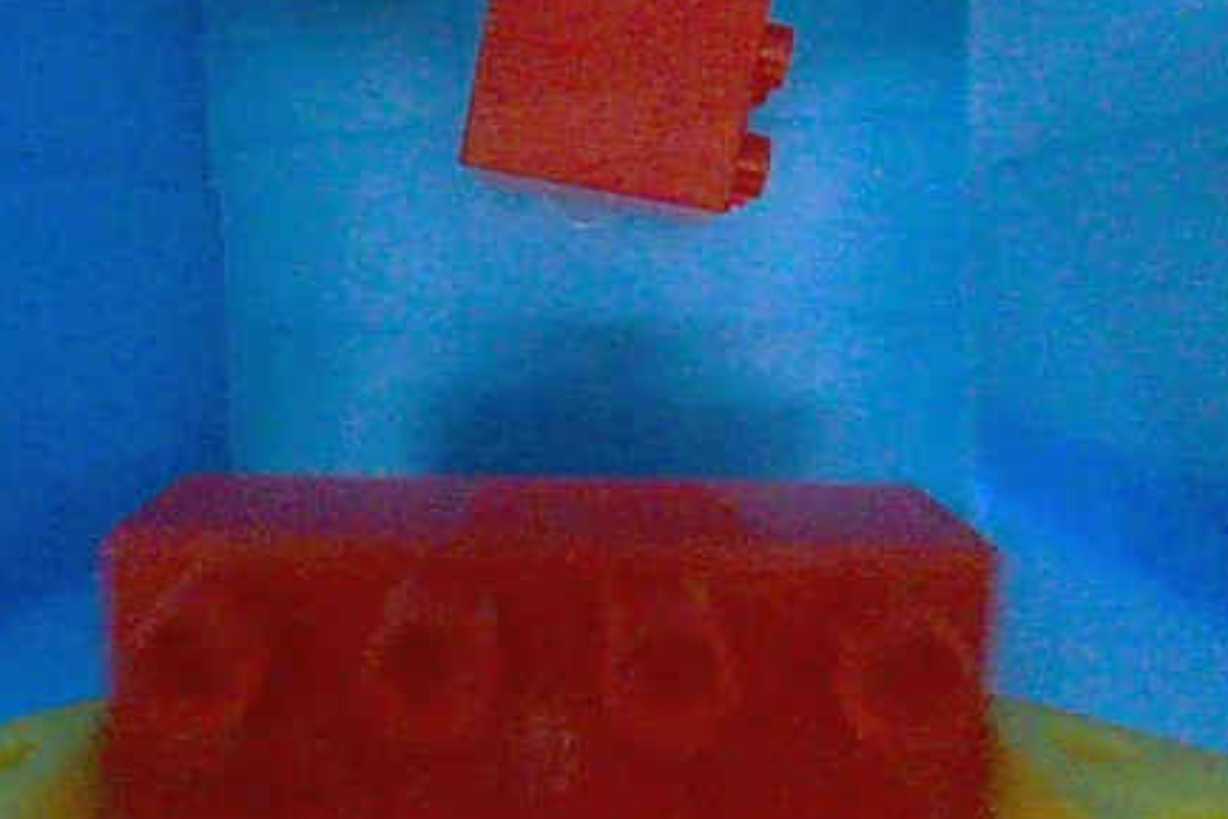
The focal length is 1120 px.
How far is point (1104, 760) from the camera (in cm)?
7.6
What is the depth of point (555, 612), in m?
0.080
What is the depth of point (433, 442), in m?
0.190
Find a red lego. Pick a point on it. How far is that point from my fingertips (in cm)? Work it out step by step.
Where the fingertips would meet: pixel (540, 754), depth ≈ 9.3 cm
Red lego: pixel (618, 712), depth ≈ 8.0 cm
Forward = object depth - fingertip depth = 8.0 - 9.3 = -1.3 cm
Right of the fingertips ≈ 0.5 cm
Down from the fingertips ≈ -0.8 cm
Straight-line distance = √(forward² + right² + down²) = √((-1.3)² + 0.5² + (-0.8)²) = 1.6 cm
